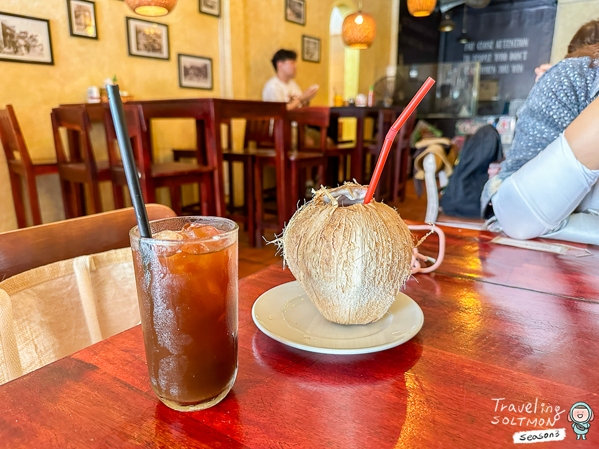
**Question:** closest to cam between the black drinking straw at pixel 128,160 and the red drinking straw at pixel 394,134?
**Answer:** The black drinking straw

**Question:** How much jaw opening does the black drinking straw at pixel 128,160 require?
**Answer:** 7 millimeters

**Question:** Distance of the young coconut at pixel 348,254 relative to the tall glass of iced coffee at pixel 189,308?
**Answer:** 143 millimeters

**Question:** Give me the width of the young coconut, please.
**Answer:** 125 millimeters

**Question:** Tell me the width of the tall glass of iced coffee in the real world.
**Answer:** 71 millimeters

